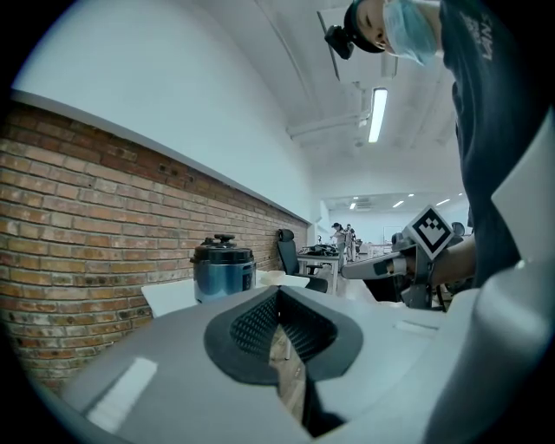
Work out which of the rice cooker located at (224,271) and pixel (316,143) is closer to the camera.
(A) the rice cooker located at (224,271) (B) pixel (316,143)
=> (A) the rice cooker located at (224,271)
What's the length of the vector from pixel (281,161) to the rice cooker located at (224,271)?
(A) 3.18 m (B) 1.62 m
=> (B) 1.62 m
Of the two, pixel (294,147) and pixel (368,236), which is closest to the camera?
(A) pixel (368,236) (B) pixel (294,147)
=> (B) pixel (294,147)
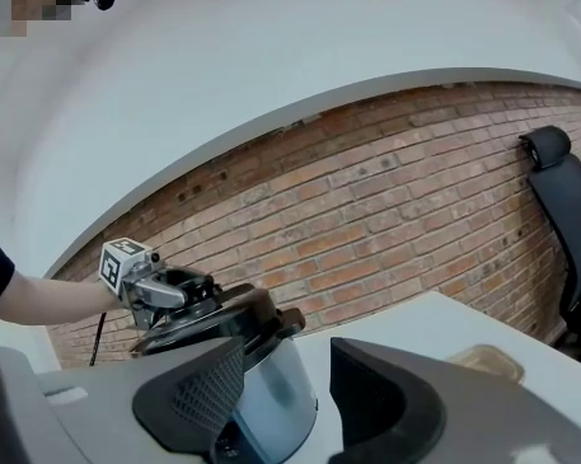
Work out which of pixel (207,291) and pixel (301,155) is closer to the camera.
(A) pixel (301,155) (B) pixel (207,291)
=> (B) pixel (207,291)
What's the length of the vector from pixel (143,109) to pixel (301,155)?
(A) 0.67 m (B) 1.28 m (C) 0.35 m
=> (A) 0.67 m
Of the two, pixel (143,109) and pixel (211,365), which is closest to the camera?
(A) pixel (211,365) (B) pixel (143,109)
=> (A) pixel (211,365)
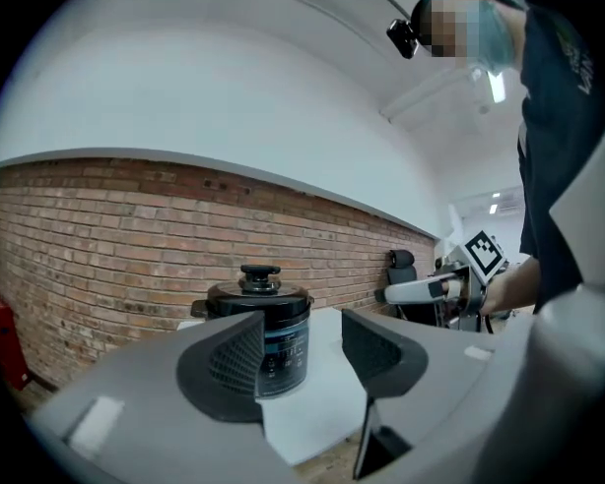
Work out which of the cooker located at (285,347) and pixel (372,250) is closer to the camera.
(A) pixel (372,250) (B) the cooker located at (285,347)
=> (B) the cooker located at (285,347)
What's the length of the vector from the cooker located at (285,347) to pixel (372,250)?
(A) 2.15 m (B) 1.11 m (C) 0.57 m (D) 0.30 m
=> (B) 1.11 m
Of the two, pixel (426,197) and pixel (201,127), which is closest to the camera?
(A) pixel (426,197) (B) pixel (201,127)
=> (B) pixel (201,127)
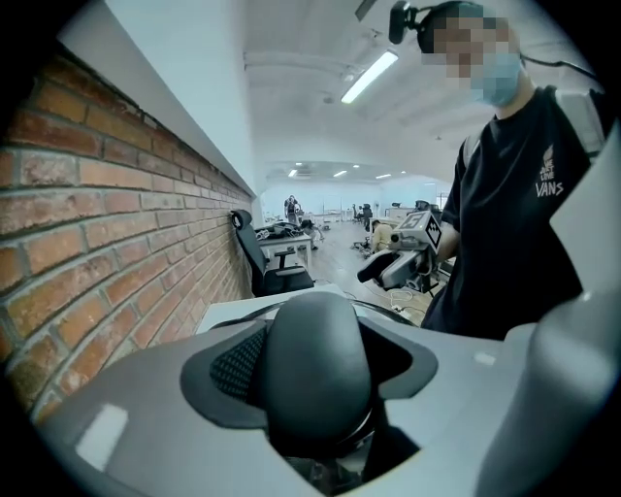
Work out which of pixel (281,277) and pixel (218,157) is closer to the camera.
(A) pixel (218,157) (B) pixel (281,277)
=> (A) pixel (218,157)
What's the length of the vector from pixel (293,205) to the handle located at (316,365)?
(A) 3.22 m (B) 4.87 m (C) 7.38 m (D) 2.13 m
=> (B) 4.87 m
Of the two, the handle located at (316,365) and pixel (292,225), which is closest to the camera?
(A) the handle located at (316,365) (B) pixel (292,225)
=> (A) the handle located at (316,365)
